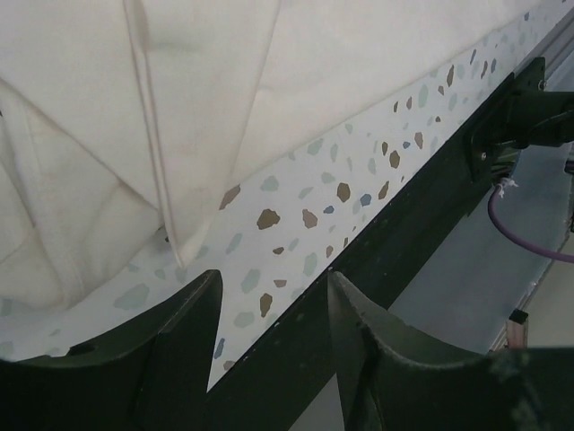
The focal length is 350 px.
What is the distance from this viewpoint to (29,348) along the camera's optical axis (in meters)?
0.17

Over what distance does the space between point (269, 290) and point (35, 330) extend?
14.6cm

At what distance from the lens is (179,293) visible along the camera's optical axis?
112mm

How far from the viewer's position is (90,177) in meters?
0.17

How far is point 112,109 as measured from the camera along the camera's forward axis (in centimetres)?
16.8

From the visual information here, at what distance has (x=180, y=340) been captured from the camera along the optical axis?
90 millimetres

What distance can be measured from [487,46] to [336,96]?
24.1cm

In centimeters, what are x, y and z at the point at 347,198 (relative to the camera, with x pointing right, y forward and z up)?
(4.7, 29.8, 1.7)

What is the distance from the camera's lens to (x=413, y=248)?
1.254 ft

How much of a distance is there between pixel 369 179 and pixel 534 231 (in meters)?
0.54

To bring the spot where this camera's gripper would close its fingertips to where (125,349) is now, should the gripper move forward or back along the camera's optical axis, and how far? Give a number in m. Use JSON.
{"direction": "back", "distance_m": 0.080}

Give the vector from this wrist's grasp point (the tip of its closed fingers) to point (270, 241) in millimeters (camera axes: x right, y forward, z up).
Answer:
(-8, 108, 8)

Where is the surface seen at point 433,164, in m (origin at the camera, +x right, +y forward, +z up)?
(0.150, 0.371, 0.057)

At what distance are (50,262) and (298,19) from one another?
0.20 metres

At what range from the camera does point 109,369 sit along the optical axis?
5.5 cm

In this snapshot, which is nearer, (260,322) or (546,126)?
(260,322)

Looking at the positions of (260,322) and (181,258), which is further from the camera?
(260,322)

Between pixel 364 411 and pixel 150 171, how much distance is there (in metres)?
0.16

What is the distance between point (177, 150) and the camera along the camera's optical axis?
19.4cm

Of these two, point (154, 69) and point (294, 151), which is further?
point (294, 151)

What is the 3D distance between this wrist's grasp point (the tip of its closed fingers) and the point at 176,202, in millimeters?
87

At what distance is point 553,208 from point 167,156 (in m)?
0.80

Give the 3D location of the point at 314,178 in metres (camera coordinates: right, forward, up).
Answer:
(0.016, 0.267, 0.031)

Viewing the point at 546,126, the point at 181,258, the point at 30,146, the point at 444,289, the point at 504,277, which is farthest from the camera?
the point at 504,277

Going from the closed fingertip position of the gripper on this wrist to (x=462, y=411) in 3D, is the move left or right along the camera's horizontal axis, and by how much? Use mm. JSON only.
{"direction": "right", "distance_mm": 29}

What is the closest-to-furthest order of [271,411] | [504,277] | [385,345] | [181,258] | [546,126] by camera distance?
[385,345], [181,258], [271,411], [546,126], [504,277]

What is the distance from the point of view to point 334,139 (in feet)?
0.89
